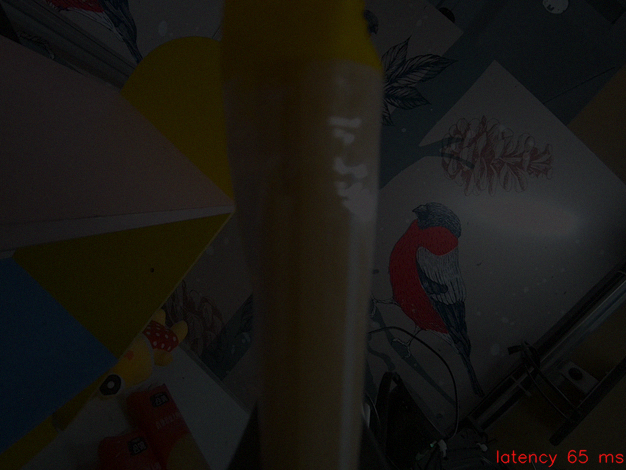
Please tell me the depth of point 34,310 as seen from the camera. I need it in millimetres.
347 millimeters or so.

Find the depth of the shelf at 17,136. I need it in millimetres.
140 millimeters, roughly.

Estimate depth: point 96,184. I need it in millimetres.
It's 158 millimeters away.

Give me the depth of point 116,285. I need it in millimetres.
369 millimeters from the camera.

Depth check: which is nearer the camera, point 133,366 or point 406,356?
Point 133,366 sits closer.

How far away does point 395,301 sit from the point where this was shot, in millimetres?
Approximately 687 millimeters.

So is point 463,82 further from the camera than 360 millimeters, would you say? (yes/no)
yes

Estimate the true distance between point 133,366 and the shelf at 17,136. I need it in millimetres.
They're about 453 millimeters apart.

